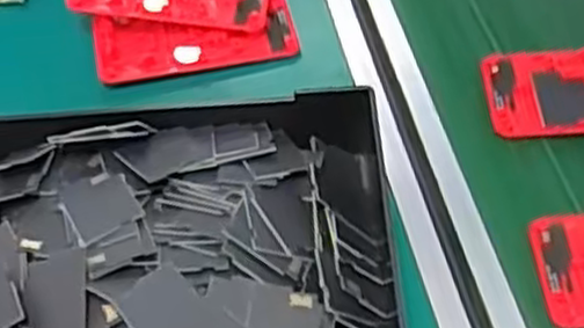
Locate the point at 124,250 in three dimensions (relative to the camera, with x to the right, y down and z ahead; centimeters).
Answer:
(-7.4, 3.8, 37.4)

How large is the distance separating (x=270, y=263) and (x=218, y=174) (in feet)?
0.183

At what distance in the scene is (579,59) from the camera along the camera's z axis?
0.504 meters

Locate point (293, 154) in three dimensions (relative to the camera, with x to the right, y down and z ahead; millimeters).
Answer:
(0, -5, 424)

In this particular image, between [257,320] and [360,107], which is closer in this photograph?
[257,320]

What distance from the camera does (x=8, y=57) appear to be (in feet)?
1.977

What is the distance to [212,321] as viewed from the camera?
0.357 metres

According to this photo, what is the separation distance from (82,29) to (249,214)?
0.257 metres

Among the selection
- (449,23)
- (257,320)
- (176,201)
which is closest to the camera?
(257,320)

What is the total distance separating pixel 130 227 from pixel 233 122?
8.8 centimetres

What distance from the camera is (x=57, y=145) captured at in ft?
1.376

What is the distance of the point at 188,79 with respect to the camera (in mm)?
520

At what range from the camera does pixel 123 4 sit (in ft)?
1.715

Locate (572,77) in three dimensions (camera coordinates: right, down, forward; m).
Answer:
(0.161, -0.050, 0.498)

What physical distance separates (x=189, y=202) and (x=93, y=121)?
6.7 cm

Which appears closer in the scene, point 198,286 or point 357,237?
point 198,286

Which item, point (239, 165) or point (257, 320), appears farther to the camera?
point (239, 165)

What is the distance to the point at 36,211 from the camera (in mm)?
405

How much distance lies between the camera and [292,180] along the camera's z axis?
410mm

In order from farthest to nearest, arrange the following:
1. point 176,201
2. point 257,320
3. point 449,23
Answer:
point 449,23 > point 176,201 > point 257,320

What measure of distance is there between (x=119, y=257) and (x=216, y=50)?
0.623ft

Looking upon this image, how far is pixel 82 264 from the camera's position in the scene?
0.372 m
